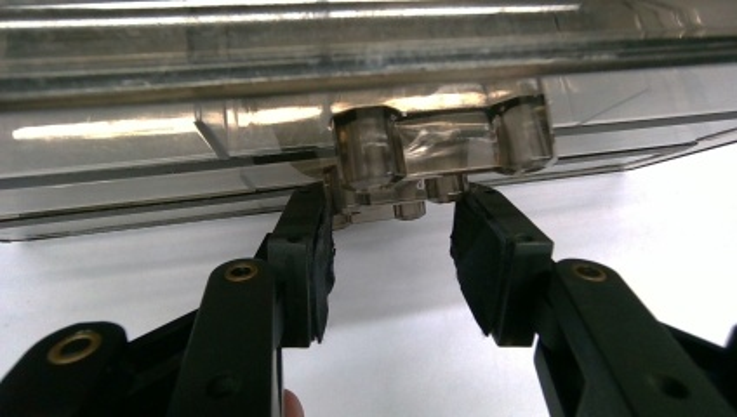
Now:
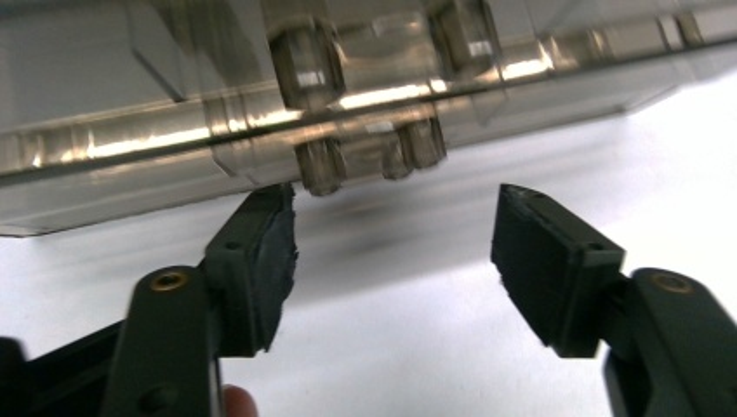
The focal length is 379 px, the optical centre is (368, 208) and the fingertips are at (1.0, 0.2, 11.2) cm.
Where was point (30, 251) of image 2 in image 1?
[15, 255]
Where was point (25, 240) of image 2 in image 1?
[11, 245]
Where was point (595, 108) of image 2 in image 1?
[600, 166]
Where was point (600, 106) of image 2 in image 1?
[605, 164]
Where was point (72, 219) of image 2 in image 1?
[68, 227]
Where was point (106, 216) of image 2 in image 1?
[106, 226]
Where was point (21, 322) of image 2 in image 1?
[2, 330]
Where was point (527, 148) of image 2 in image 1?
[530, 194]
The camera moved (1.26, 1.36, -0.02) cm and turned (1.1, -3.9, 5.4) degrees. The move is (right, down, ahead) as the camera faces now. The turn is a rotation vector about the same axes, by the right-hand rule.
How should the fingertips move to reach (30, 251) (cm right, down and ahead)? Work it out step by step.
Same point in image 1: (15, 255)
Lens distortion: small
Without the rotation = (15, 255) rotated by (-1.1, 3.9, -5.4) degrees = (65, 290)
Disparity in y = 290 - 251 = 39 px
Pixels from centre = 290 - 208 = 82 px
Depth = (focal length × move down - pixels from centre × move ahead) / disparity = (379 × 1.36 - 82 × (-0.02)) / 39 = (515.44 - (-1.64)) / 39 = 517.08 / 39 = 13.3 cm
Right of the camera = (x - centre x) × depth / focal length = (30 - 368) × 13.3 / 379 = -11.9 cm
Down from the camera = (y - centre y) × depth / focal length = (251 - 208) × 13.3 / 379 = 1.5 cm
Offset = (right, down, depth) - fingertips = (-11.9, 1.5, 13.3) - (1.0, 0.2, 11.2) = (-12.9, 1.3, 2.1) cm
Would closing now pinch that exact spot? no
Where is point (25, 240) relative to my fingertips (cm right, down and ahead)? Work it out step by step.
Same point in image 1: (11, 245)
Lens distortion: small
Without the rotation = (11, 245) rotated by (-1.1, 3.9, -5.4) degrees = (61, 280)
Disparity in y = 280 - 240 = 40 px
Pixels from centre = 280 - 208 = 72 px
Depth = (focal length × move down - pixels from centre × move ahead) / disparity = (379 × 1.36 - 72 × (-0.02)) / 40 = (515.44 - (-1.44)) / 40 = 516.88 / 40 = 12.9 cm
Right of the camera = (x - centre x) × depth / focal length = (25 - 368) × 12.9 / 379 = -11.7 cm
Down from the camera = (y - centre y) × depth / focal length = (240 - 208) × 12.9 / 379 = 1.1 cm
Offset = (right, down, depth) - fingertips = (-11.7, 1.1, 12.9) - (1.0, 0.2, 11.2) = (-12.7, 0.9, 1.7) cm
Would closing now pinch that exact spot? no
